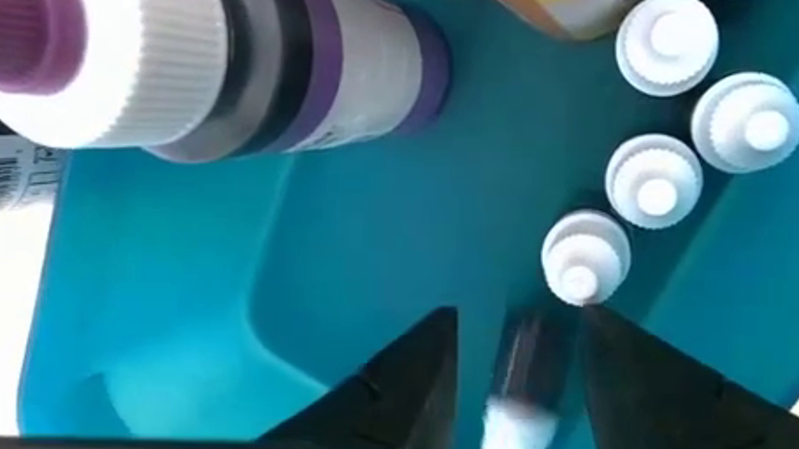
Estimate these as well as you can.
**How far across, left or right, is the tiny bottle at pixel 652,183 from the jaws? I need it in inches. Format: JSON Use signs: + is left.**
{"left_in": -1.0}

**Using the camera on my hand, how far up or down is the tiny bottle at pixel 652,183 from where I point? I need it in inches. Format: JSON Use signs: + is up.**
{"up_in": 1.1}

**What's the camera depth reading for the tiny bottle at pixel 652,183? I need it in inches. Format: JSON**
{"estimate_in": 4.1}

